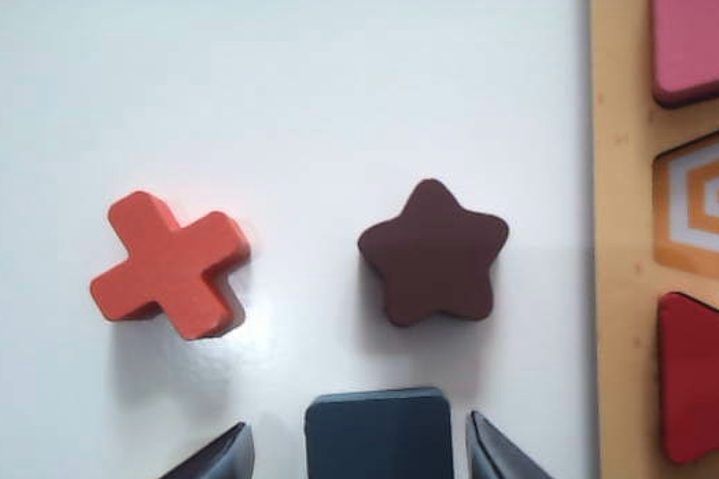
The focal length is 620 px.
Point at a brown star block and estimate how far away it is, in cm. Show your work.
Location: (431, 254)
Edge pixels: (365, 257), (503, 245)
Span in pixels = √((503 − 365)² + (257 − 245)²) = 139 px
Physical span ≈ 3.2 cm
Depth = focal length × physical span / span in pixels = 620 × 3.2 / 139 = 14.3 cm
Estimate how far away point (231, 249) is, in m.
0.14
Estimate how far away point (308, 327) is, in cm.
15.7
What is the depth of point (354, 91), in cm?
15.5
